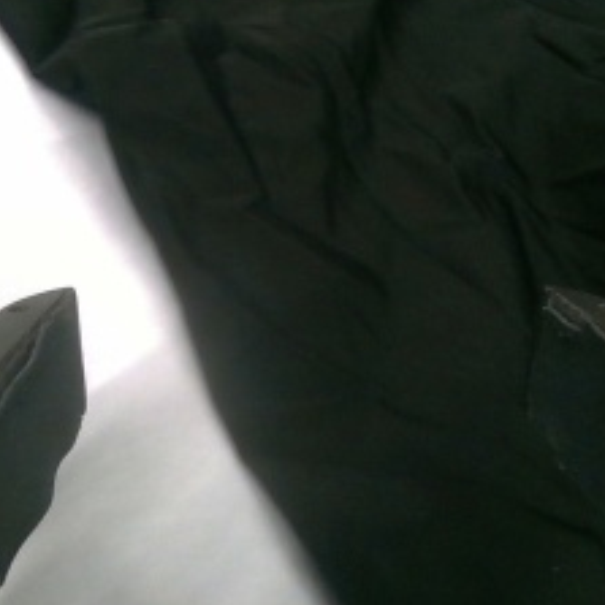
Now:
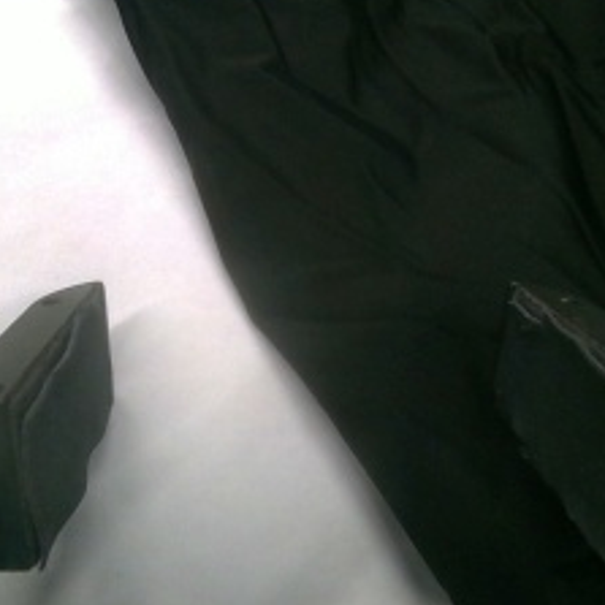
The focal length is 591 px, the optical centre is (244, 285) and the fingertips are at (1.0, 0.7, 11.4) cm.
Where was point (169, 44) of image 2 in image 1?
[158, 187]
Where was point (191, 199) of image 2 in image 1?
[180, 338]
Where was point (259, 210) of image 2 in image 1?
[241, 340]
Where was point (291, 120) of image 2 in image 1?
[271, 249]
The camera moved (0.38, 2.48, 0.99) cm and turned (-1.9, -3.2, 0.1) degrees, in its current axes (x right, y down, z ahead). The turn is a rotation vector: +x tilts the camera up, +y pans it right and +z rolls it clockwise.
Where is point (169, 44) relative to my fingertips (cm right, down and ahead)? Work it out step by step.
Same point in image 1: (158, 187)
Lens distortion: small
Corrected for the turn = (158, 187) rotated by (1.9, 3.2, -0.1) degrees = (191, 168)
Shift in y = 168 - 44 = 124 px
Pixels from centre = 168 - 285 = -117 px
Depth = (focal length * move down - pixels from centre * move ahead) / shift = (591 * 2.48 - (-117) * 0.99) / 124 = (1465.68 - (-115.83)) / 124 = 1581.51 / 124 = 12.8 cm
Right of the camera = (x - centre x) * depth / focal length = (169 - 244) * 12.8 / 591 = -1.6 cm
Down from the camera = (y - centre y) * depth / focal length = (44 - 285) * 12.8 / 591 = -5.2 cm
Offset = (right, down, depth) - fingertips = (-1.6, -5.2, 12.8) - (1.0, 0.7, 11.4) = (-2.6, -5.9, 1.4) cm
Would closing now pinch that exact spot? no
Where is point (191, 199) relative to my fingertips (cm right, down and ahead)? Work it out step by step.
Same point in image 1: (180, 338)
Lens distortion: small
Corrected for the turn = (180, 338) rotated by (1.9, 3.2, -0.1) degrees = (213, 318)
Shift in y = 318 - 199 = 119 px
Pixels from centre = 318 - 285 = 33 px
Depth = (focal length * move down - pixels from centre * move ahead) / shift = (591 * 2.48 - 33 * 0.99) / 119 = (1465.68 - 32.67) / 119 = 1433.01 / 119 = 12.0 cm
Right of the camera = (x - centre x) * depth / focal length = (191 - 244) * 12.0 / 591 = -1.1 cm
Down from the camera = (y - centre y) * depth / focal length = (199 - 285) * 12.0 / 591 = -1.7 cm
Offset = (right, down, depth) - fingertips = (-1.1, -1.7, 12.0) - (1.0, 0.7, 11.4) = (-2.1, -2.4, 0.6) cm
Would closing now pinch that exact spot? no
